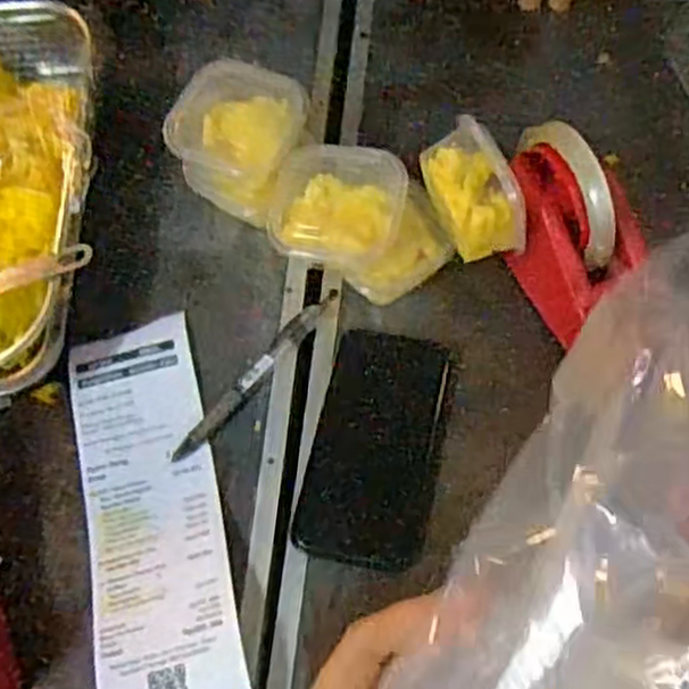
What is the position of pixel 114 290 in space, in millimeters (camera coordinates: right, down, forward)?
(-155, -36, 570)

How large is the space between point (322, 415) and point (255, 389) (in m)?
0.046

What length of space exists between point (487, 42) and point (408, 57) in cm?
6.3

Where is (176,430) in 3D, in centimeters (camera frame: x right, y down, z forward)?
(-10.5, 5.4, 52.4)

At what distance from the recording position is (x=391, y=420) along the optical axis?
522 millimetres

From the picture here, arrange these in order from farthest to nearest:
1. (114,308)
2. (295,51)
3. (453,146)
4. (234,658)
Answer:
(295,51) > (114,308) > (453,146) > (234,658)

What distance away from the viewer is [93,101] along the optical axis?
569mm

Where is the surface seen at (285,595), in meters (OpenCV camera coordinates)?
(-0.034, 0.146, 0.485)

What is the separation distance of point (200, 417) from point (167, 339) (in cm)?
6.1

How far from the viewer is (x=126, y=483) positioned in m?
0.512

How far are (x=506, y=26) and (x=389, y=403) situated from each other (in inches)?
12.87

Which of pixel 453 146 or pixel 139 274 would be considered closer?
pixel 453 146

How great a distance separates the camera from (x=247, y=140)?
0.530 m

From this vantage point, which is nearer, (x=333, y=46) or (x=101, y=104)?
(x=101, y=104)

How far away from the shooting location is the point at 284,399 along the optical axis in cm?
53.0

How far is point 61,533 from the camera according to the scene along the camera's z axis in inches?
20.15

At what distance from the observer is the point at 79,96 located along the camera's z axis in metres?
0.569

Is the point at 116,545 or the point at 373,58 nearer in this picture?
the point at 116,545

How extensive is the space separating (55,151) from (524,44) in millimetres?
356

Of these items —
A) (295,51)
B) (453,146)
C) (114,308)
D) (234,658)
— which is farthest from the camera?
(295,51)

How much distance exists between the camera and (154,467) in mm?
516

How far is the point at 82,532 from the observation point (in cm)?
50.7

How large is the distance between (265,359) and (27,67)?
29.5 centimetres
